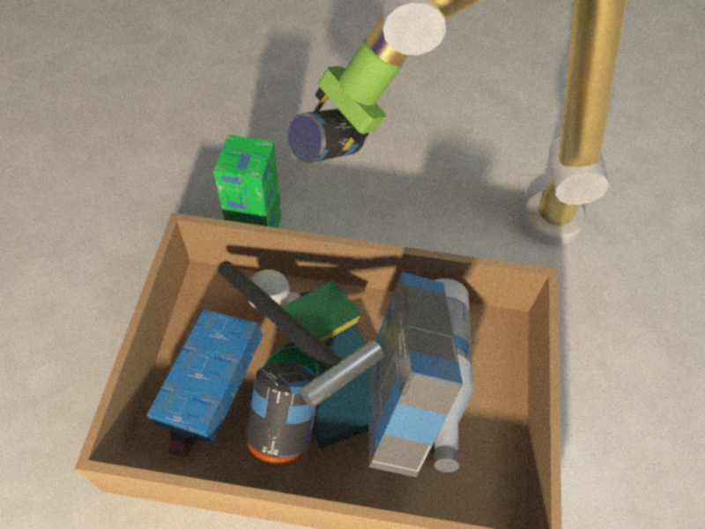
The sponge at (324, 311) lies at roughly 0.975 m from the camera.
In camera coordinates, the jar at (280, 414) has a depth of 0.823 m.
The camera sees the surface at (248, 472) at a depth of 0.925 m.
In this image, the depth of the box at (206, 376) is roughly 0.908 m.
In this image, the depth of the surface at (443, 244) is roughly 1.149 m.
